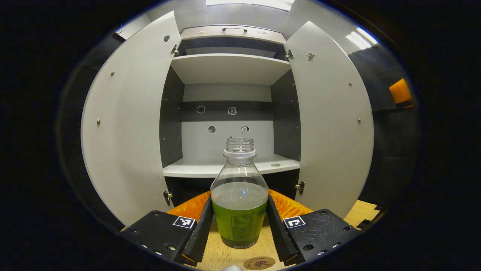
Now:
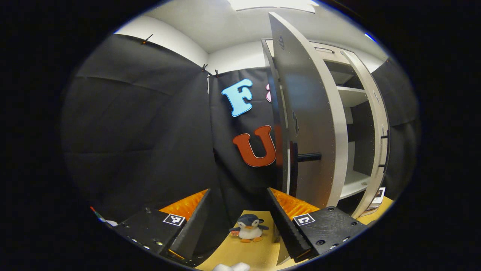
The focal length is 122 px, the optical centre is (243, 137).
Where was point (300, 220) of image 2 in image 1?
on the gripper
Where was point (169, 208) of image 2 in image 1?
on the gripper
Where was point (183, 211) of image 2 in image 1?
on the gripper
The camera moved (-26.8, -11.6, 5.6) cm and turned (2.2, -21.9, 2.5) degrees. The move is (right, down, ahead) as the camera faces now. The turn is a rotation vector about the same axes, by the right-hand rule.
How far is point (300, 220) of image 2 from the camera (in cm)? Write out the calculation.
In image 1: it moves with the camera, so can't triangulate
Estimated depth ≈ 6.1 cm
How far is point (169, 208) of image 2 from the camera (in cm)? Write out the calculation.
In image 1: it moves with the camera, so can't triangulate
Estimated depth ≈ 7.9 cm
